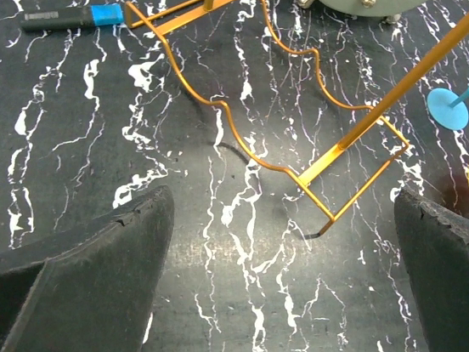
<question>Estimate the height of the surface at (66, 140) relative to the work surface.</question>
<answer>0.0 cm</answer>
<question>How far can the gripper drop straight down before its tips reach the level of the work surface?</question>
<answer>24.8 cm</answer>
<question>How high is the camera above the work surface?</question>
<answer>38.4 cm</answer>
